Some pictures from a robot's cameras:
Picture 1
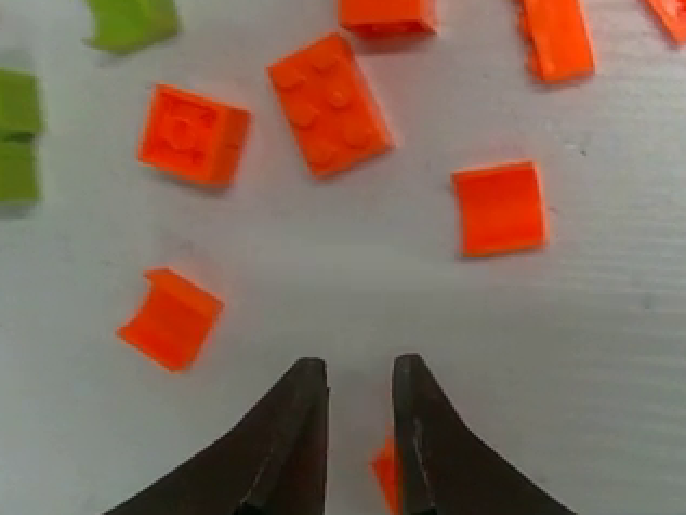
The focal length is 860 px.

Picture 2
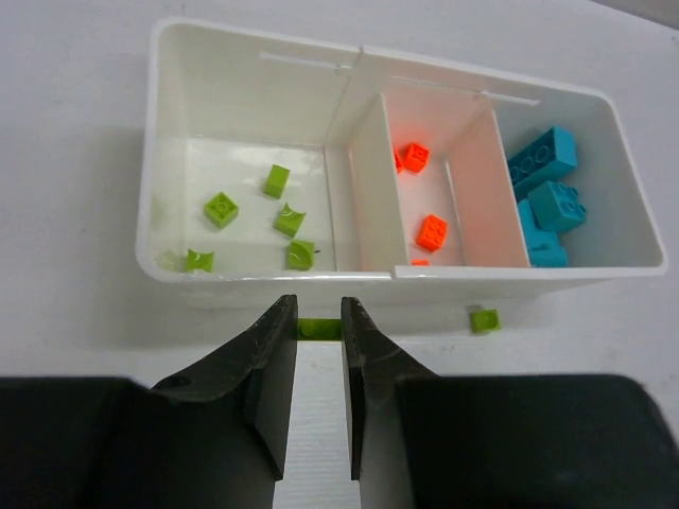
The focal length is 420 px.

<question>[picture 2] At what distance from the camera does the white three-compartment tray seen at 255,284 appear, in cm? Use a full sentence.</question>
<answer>The white three-compartment tray seen at 255,284 lies at roughly 19.2 cm from the camera.</answer>
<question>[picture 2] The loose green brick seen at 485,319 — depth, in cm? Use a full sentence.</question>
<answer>The range from the camera to the loose green brick seen at 485,319 is 31.1 cm.</answer>
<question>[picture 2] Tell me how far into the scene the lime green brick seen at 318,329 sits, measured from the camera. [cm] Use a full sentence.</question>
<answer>The distance between the lens and the lime green brick seen at 318,329 is 13.9 cm.</answer>
